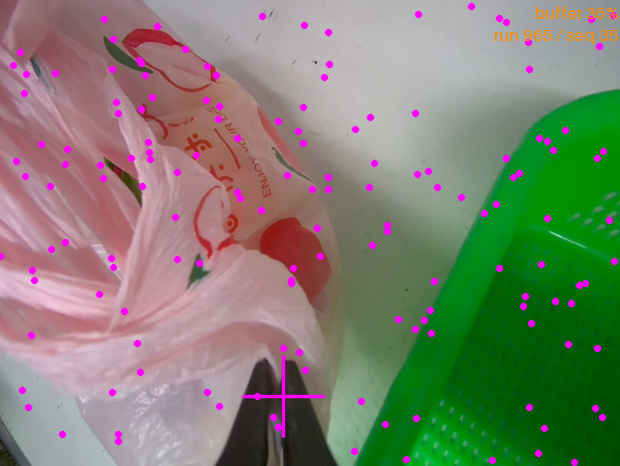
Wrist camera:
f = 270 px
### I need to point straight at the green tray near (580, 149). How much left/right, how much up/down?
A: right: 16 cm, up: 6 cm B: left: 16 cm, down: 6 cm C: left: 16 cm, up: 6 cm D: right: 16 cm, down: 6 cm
A

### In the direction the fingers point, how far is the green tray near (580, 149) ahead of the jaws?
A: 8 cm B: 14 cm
A

